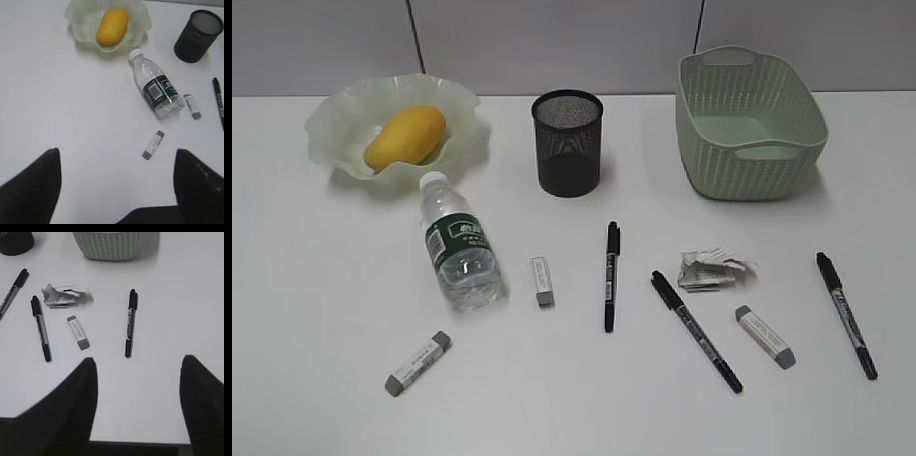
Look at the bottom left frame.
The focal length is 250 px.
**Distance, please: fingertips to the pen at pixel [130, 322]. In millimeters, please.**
around 292 mm

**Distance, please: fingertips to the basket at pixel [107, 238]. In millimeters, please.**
around 390 mm

